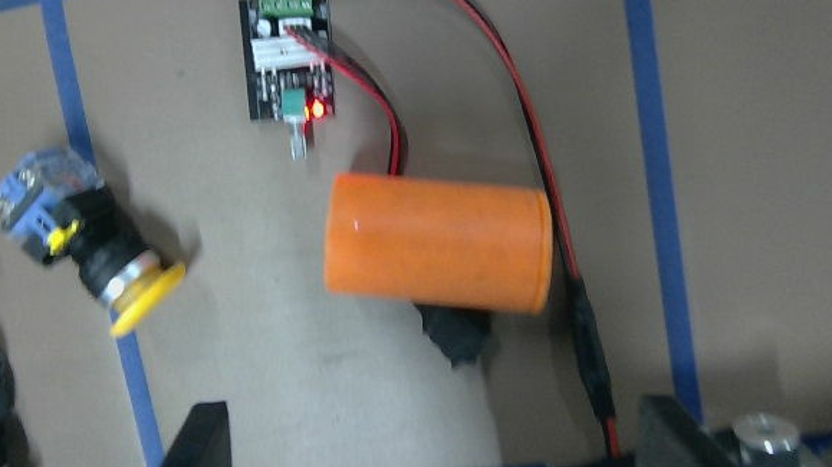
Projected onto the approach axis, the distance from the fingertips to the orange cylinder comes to 8.3 centimeters.
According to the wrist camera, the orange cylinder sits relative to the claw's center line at 2.5 centimeters up.
